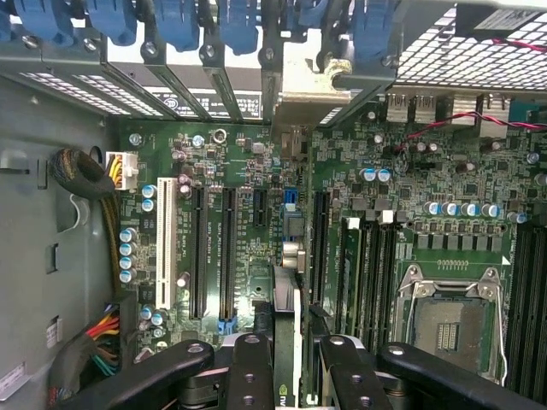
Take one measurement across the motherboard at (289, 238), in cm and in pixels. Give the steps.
Real size: about 27.3 cm
Edges: (121, 227), (514, 255)
Size in pixels = sqrt((514 - 121)^2 + (255 - 227)^2) = 394 px
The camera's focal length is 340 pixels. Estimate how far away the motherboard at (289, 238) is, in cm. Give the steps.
Distance from the camera = focal length * real size / size in pixels = 340 * 27.3 / 394 = 23.6 cm
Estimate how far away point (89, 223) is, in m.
0.202
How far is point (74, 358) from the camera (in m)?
0.172
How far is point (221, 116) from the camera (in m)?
0.209
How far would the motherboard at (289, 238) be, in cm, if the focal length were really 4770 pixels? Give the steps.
Distance from the camera = focal length * real size / size in pixels = 4770 * 27.3 / 394 = 330.5 cm
